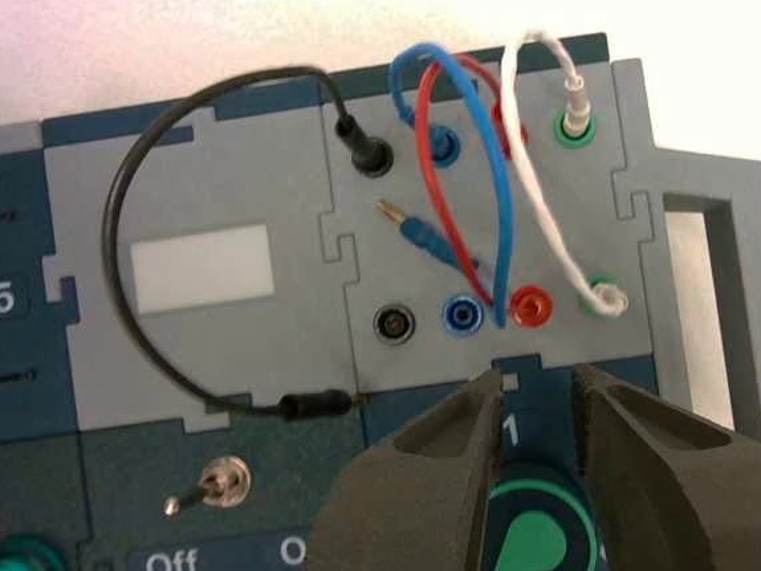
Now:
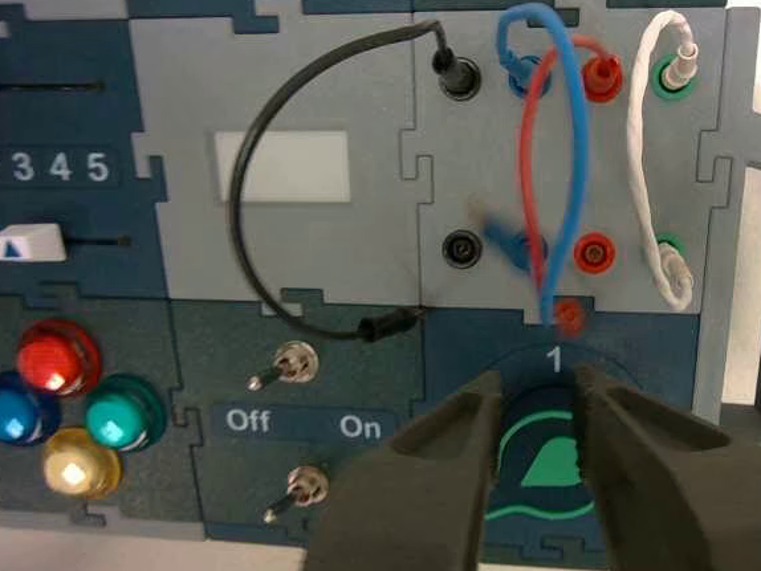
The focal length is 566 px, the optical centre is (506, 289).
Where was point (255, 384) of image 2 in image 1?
[172, 508]
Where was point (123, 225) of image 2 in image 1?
[29, 357]
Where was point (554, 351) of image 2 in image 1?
[509, 421]
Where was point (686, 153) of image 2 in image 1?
[601, 194]
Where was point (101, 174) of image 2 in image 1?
[6, 304]
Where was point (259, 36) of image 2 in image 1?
[174, 146]
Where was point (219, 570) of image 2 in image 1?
out of view
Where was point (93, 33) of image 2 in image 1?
[6, 166]
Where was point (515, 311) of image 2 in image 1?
[459, 383]
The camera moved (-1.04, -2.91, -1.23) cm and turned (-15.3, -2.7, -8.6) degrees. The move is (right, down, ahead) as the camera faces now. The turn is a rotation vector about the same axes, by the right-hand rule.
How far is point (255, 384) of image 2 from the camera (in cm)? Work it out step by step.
In image 1: (172, 508)
Lens distortion: small
Without the rotation = (172, 508) rotated by (15.3, 2.7, 8.6) degrees = (207, 299)
Shift in y = 299 - 384 = -85 px
Pixels from centre = 299 - 289 = 10 px
Depth = (focal length * move down - pixels from centre * move ahead) / shift = (566 * (-2.91) - 10 * (-1.23)) / (-85) = (-1647.06 - (-12.3)) / (-85) = -1634.76 / (-85) = 19.2 cm
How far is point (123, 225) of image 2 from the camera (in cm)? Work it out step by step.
In image 1: (29, 357)
Lens distortion: small
Without the rotation = (29, 357) rotated by (15.3, 2.7, 8.6) degrees = (71, 136)
Shift in y = 136 - 225 = -89 px
Pixels from centre = 136 - 289 = -153 px
Depth = (focal length * move down - pixels from centre * move ahead) / shift = (566 * (-2.91) - (-153) * (-1.23)) / (-89) = (-1647.06 - 188.19) / (-89) = -1835.25 / (-89) = 20.6 cm
